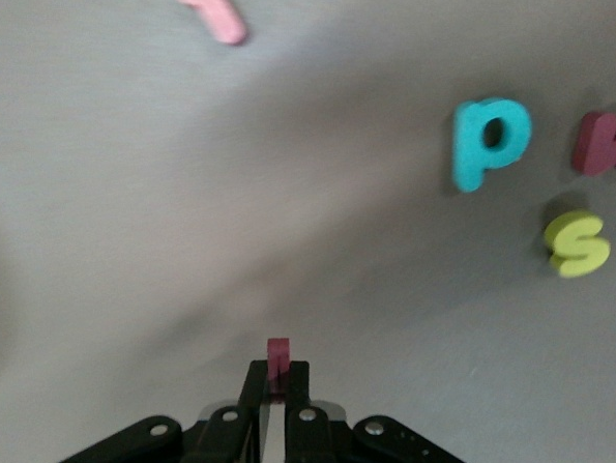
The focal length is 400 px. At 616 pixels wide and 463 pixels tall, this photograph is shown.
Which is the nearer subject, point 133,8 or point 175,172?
point 133,8

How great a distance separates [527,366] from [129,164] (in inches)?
7.72

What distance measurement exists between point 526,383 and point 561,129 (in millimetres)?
118

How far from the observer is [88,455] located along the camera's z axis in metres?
0.10

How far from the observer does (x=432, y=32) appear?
136 mm

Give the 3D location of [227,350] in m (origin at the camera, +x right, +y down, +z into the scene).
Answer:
(-0.038, 0.056, 0.188)

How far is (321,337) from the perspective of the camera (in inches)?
7.20

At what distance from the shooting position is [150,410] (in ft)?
0.67

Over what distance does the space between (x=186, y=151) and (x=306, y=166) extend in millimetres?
46

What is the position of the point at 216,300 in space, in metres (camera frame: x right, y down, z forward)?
(-0.040, 0.031, 0.177)

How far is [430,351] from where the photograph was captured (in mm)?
185

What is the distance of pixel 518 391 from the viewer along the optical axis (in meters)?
0.19

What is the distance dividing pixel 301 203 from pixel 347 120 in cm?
3.6

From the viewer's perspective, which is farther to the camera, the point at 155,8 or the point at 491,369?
the point at 491,369

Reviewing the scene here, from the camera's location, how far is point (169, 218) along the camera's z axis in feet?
0.54

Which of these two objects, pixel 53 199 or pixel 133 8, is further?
pixel 53 199

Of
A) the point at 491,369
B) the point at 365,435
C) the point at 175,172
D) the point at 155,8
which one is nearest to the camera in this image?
the point at 365,435

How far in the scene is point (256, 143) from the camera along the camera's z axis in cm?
15.1

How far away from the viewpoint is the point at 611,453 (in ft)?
0.67

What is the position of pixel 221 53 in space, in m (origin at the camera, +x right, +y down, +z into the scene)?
(-0.031, -0.062, 0.140)

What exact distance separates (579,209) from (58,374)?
0.811ft

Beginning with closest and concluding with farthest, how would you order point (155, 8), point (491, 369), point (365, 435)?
point (365, 435) < point (155, 8) < point (491, 369)

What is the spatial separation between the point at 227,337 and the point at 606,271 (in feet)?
0.55
